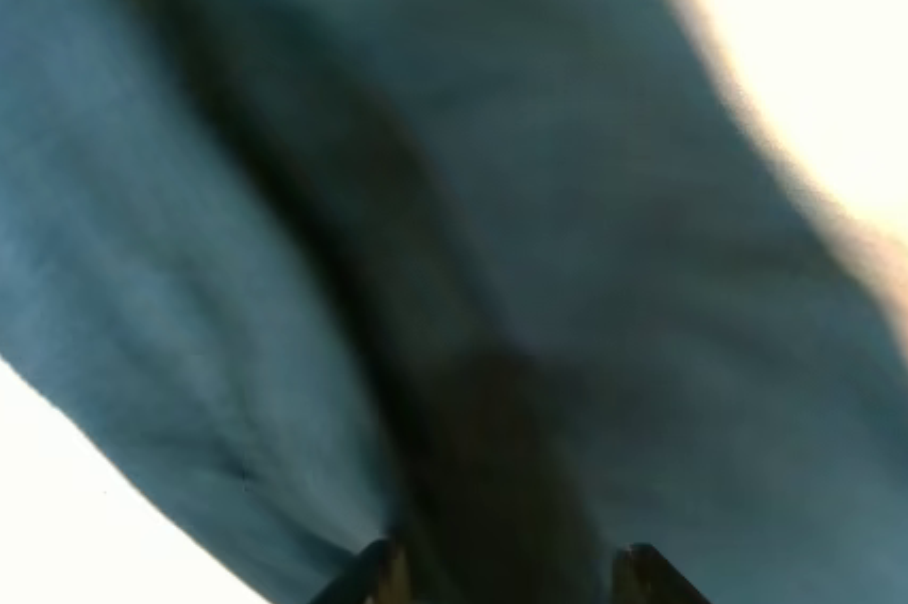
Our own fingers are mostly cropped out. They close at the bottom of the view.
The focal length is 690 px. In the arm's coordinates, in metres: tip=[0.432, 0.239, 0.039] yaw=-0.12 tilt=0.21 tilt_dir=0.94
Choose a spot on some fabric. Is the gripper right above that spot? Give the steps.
Fabric: pixel (341, 203)
Spot straight below the gripper: (490, 472)
Gap right in the image ≈ -0.026 m
Gap up in the image ≈ 0.048 m
Image right, in the arm's axes = (cos(yaw), sin(yaw)) = (cos(-0.12), sin(-0.12)) = (0.993, -0.120)
Image up, in the arm's axes = (-sin(yaw), cos(yaw)) = (0.120, 0.993)
Move = gap right × image right + gap up × image up = -0.026 × (0.993, -0.120) + 0.048 × (0.120, 0.993) = (-0.020, 0.051) m
New position = tip + move = (0.432, 0.239) + (-0.020, 0.051) = (0.412, 0.290) m
Distance to move = √((-0.020)² + 0.051²) = 0.055 m
Lined up (within 0.02 m)? 0.055 ≥ 0.02, so no
